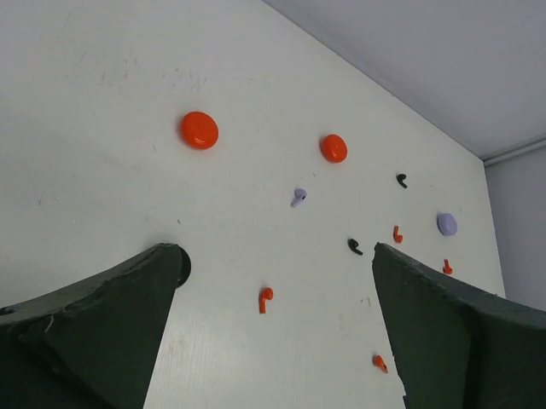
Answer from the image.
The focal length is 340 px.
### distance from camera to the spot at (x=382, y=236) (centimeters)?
58.5 centimeters

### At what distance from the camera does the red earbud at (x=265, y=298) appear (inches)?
16.3 inches

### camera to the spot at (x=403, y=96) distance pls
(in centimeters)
77.5 centimeters

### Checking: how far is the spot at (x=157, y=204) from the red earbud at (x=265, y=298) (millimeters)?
172 millimeters

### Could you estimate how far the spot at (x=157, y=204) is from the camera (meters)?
0.373 meters

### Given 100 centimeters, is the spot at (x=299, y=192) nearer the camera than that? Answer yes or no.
yes

